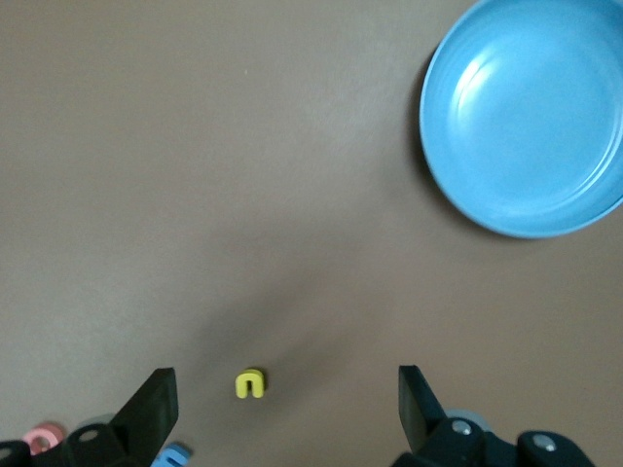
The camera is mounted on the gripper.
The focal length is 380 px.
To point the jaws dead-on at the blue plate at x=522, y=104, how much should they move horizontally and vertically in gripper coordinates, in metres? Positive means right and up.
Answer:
[0.186, 0.150]
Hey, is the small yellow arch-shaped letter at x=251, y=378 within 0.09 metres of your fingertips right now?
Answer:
No
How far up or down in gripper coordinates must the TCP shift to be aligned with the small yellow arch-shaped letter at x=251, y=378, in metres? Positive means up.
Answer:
-0.087
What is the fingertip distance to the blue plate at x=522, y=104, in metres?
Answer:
0.291
